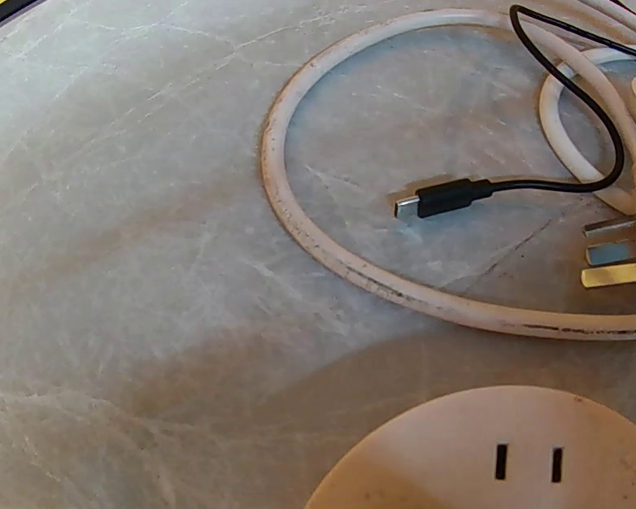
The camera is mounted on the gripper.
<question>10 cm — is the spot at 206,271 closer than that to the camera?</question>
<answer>No.</answer>
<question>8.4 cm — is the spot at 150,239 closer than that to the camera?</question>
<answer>No.</answer>
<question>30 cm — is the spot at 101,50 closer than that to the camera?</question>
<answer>Yes.</answer>
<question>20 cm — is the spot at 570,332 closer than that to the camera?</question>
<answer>Yes.</answer>
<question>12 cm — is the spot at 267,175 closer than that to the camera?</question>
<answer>No.</answer>
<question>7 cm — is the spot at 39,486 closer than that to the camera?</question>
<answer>No.</answer>
